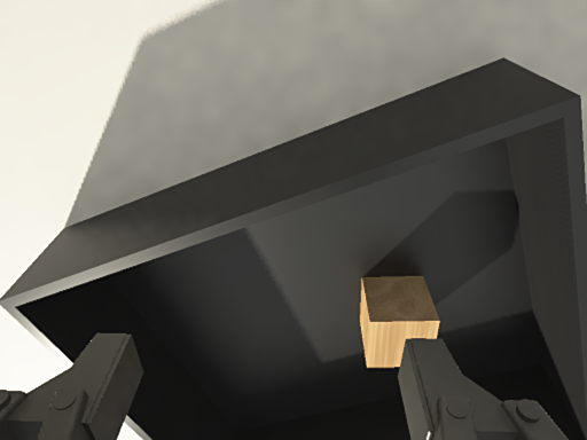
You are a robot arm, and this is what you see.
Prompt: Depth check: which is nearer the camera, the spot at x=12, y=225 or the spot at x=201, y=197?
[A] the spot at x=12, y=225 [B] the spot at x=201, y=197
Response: [B] the spot at x=201, y=197

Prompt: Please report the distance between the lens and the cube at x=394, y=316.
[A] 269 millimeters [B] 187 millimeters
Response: [B] 187 millimeters

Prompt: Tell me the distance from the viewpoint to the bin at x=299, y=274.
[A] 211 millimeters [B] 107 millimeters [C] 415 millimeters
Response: [A] 211 millimeters

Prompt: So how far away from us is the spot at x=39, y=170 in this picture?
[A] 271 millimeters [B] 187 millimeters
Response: [B] 187 millimeters

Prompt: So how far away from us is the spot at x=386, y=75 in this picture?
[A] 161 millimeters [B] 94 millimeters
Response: [A] 161 millimeters

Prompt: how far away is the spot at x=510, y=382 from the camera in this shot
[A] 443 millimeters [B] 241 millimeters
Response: [B] 241 millimeters

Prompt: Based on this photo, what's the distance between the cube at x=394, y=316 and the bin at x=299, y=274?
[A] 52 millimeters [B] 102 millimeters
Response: [A] 52 millimeters

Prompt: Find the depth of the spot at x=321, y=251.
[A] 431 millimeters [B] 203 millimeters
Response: [B] 203 millimeters

